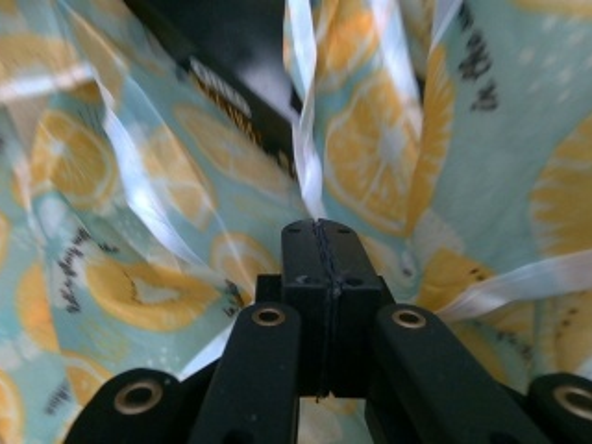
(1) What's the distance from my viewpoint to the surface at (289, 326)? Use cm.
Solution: Maybe 6.6 cm.
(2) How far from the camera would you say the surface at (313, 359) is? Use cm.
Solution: Somewhere near 7.7 cm.
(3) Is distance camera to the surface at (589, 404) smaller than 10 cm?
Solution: yes
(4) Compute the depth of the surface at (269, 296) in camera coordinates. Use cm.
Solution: I'd estimate 8.3 cm.
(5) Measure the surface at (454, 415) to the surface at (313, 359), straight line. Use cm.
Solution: Best guess: 3.3 cm.
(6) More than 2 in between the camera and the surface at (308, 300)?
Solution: yes
